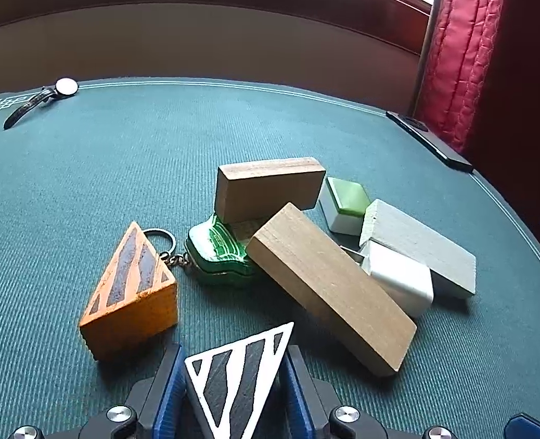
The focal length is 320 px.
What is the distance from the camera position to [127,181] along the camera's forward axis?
208mm

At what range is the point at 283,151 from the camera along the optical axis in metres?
0.287

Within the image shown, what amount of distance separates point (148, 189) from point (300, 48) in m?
0.537

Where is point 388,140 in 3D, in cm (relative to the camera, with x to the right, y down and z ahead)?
(15.9, -10.9, 40.1)

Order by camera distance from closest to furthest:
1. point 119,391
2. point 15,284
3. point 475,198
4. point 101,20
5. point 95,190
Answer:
point 119,391 → point 15,284 → point 95,190 → point 475,198 → point 101,20

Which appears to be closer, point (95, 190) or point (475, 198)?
point (95, 190)

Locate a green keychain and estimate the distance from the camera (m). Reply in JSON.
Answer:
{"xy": [220, 250], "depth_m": 0.148}

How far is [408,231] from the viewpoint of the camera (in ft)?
0.606

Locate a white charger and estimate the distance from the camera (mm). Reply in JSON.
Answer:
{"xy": [399, 276], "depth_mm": 159}

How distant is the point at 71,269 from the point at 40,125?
0.224 m

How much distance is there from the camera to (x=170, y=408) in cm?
8.1

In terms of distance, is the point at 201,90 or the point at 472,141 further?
the point at 472,141

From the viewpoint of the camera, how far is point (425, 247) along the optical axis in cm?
18.3

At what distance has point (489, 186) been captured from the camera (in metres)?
0.412

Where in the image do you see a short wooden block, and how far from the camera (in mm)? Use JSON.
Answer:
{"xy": [269, 188], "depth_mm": 161}

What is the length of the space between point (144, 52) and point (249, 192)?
0.544m

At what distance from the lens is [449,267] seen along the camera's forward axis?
182mm

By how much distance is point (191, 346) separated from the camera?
0.415 feet

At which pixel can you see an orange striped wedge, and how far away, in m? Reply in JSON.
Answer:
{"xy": [131, 292], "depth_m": 0.107}

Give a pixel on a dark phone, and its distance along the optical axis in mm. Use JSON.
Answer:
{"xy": [433, 146], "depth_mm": 428}

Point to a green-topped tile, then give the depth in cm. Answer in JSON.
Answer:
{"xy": [345, 206], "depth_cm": 20.1}

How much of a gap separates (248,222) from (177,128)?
167mm

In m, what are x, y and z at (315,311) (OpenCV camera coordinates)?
(0.020, 0.040, 0.135)
